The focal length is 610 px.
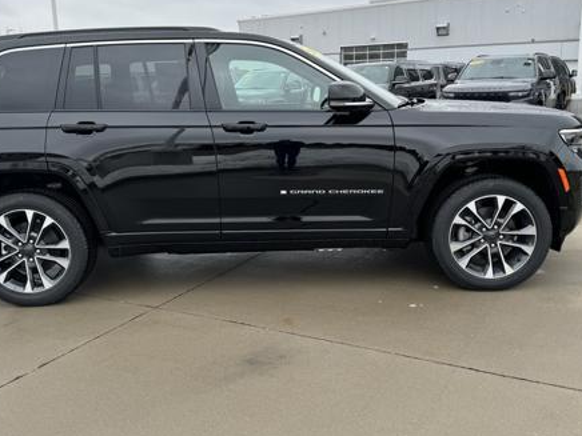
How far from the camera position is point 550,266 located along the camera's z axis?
4.82 metres

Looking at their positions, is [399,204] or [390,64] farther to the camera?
[390,64]

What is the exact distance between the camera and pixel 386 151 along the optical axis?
159 inches

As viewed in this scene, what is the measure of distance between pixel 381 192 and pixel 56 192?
7.22 ft

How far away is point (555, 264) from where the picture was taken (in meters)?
4.85

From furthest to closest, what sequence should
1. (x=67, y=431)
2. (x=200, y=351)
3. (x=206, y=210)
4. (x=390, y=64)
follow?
(x=390, y=64) → (x=206, y=210) → (x=200, y=351) → (x=67, y=431)

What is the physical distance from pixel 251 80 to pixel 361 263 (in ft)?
5.76

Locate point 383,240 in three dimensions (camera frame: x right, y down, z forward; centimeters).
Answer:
(64, 15, 421)

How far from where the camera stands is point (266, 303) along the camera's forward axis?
13.7ft

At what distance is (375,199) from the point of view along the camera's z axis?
4.11 m

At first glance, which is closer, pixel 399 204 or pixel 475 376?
pixel 475 376

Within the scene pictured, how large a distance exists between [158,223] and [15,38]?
162 cm

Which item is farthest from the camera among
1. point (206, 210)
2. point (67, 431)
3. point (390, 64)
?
point (390, 64)

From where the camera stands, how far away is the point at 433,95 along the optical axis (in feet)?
56.8

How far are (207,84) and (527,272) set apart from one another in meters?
2.54

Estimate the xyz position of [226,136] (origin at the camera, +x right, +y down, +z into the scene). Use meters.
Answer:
(-0.42, -0.54, 3.98)

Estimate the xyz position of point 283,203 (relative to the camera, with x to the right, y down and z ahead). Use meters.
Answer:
(-0.05, -0.10, 4.10)

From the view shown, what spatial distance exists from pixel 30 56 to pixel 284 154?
1.84m

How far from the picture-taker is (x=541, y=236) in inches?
164

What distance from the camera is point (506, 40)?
37.8m

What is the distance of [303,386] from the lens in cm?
306

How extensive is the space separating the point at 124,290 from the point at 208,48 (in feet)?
6.14

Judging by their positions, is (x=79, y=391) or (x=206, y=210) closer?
(x=79, y=391)
